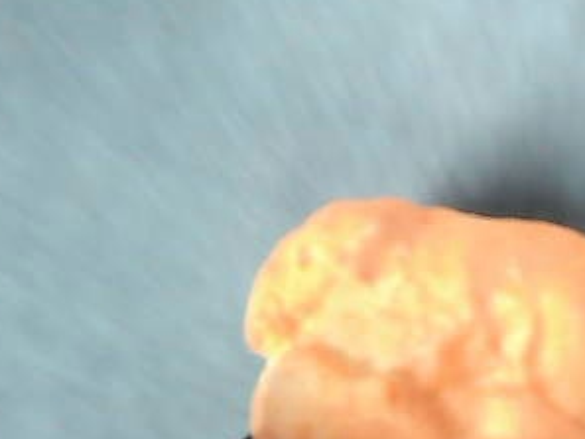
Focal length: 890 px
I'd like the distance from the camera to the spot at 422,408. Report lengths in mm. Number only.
87
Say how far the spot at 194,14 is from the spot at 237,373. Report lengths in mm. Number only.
67
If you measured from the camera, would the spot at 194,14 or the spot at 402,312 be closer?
spot at 402,312
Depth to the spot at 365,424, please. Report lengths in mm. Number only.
86
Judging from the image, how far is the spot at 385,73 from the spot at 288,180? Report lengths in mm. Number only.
26
